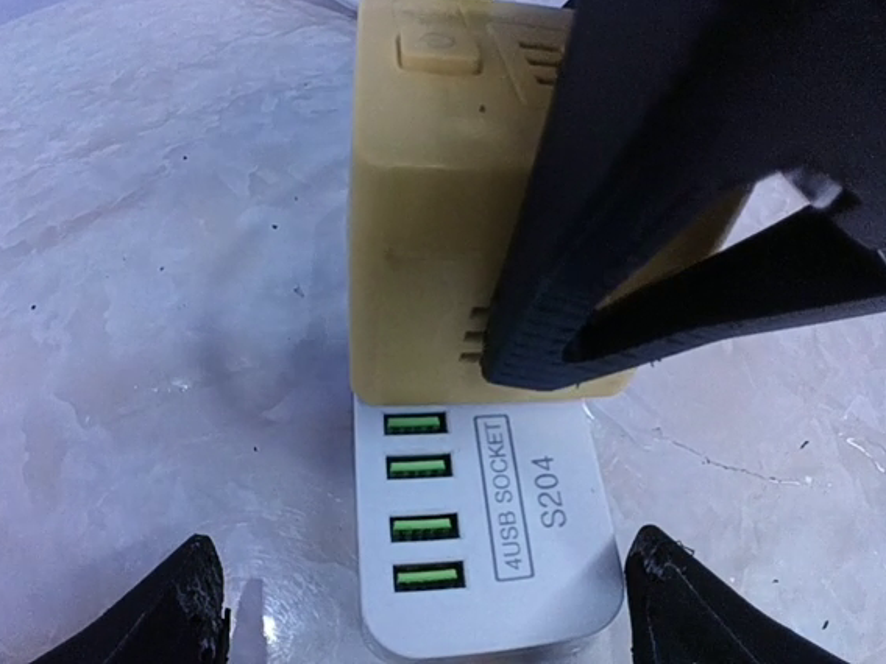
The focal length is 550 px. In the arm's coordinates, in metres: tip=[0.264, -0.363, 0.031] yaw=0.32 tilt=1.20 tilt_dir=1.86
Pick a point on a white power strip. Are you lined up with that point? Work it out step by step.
White power strip: pixel (489, 555)
Where the gripper would land, going straight down: (423, 563)
Offset right in the picture ≈ 0.011 m
Offset up in the picture ≈ -0.001 m
Picture right, in the arm's axes = (cos(yaw), sin(yaw)) = (cos(0.32), sin(0.32)) = (0.949, 0.315)
Picture up, in the arm's axes = (-sin(yaw), cos(yaw)) = (-0.315, 0.949)
Move = offset right × picture right + offset up × picture up = 0.011 × (0.949, 0.315) + (-0.001) × (-0.315, 0.949) = (0.011, 0.003) m
New position = tip + move = (0.264, -0.363) + (0.011, 0.003) = (0.275, -0.360) m
Length of the move = √(0.011² + 0.003²) = 0.011 m
Lined up (within 0.02 m)? 0.011 < 0.02, so yes
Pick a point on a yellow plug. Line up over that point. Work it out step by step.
Yellow plug: pixel (454, 70)
Where the gripper would land, going straight down: (423, 563)
Offset right in the picture ≈ 0.000 m
Offset up in the picture ≈ 0.047 m
Picture right, in the arm's axes = (cos(yaw), sin(yaw)) = (cos(0.32), sin(0.32)) = (0.949, 0.315)
Picture up, in the arm's axes = (-sin(yaw), cos(yaw)) = (-0.315, 0.949)
Move = offset right × picture right + offset up × picture up = 0.000 × (0.949, 0.315) + 0.047 × (-0.315, 0.949) = (-0.015, 0.045) m
New position = tip + move = (0.264, -0.363) + (-0.015, 0.045) = (0.249, -0.318) m
Length of the move = √((-0.015)² + 0.045²) = 0.047 m
Already lined up (within 0.02 m)? 0.047 ≥ 0.02, so no
